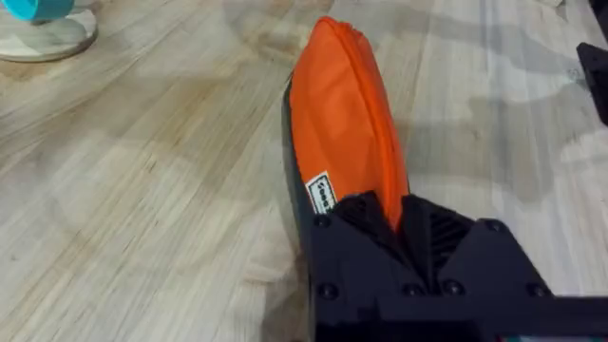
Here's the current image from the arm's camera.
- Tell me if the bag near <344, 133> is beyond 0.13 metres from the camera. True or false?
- True
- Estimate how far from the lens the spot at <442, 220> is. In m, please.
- ~0.142 metres
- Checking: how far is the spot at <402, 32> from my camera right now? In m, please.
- ~0.473 metres
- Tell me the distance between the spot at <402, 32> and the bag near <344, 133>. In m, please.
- ~0.315 metres
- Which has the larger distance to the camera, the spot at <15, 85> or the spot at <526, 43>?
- The spot at <526, 43>
